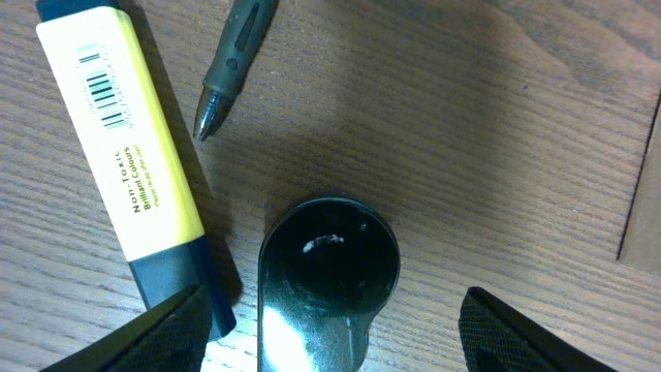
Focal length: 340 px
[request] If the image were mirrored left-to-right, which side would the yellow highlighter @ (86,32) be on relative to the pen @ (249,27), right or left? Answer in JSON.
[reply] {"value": "right"}
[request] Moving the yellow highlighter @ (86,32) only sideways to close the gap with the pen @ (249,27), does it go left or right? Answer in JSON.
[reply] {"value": "right"}
